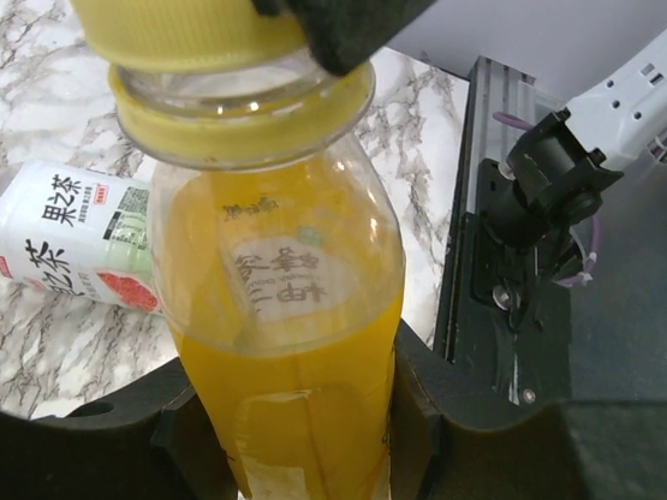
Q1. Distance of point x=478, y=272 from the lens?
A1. ~48.0 centimeters

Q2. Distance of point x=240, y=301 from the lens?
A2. ~7.1 centimeters

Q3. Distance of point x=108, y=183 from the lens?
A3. ~33.8 centimeters

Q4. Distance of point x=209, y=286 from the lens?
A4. ~7.2 centimeters

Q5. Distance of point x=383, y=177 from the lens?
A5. ~52.2 centimeters

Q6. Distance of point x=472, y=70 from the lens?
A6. ~69.4 centimeters

